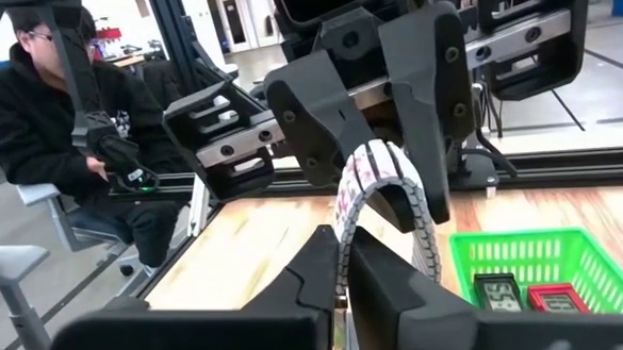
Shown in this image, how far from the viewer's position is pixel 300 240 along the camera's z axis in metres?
0.46

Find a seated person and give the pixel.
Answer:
(64, 128)

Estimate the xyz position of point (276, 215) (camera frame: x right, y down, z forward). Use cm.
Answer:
(-5.4, 6.2, 53.2)

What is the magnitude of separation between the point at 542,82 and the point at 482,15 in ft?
0.14

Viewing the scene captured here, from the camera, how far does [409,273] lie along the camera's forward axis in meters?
0.07

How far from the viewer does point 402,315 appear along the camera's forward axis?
5.8 centimetres

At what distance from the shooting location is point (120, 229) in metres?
1.30

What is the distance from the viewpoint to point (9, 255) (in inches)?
27.73

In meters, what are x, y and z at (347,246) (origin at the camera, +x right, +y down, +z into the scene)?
(0.010, 0.019, 0.091)

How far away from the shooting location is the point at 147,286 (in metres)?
0.44

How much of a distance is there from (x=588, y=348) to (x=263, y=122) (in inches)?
5.74

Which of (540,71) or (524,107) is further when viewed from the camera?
(524,107)

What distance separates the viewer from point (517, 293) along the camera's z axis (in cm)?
30.2

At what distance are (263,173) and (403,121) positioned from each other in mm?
91

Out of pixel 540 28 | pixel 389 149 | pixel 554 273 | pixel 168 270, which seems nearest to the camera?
pixel 389 149

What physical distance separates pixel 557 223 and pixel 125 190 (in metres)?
0.72

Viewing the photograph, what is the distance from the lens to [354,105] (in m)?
0.13
